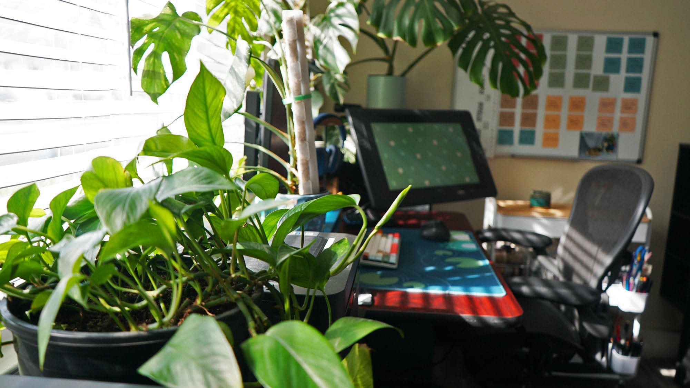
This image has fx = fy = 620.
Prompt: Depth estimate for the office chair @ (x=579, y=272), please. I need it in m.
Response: Approximately 2.365 metres.

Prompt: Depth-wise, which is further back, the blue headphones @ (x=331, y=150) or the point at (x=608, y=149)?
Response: The point at (x=608, y=149), it's more distant.

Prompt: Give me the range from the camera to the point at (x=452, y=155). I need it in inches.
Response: About 93.4 inches from the camera.

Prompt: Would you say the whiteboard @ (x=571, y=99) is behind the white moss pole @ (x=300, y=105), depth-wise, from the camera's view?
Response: yes

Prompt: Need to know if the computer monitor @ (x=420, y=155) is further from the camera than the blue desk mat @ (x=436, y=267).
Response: yes

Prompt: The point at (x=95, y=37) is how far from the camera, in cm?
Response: Approximately 148.8 centimetres.

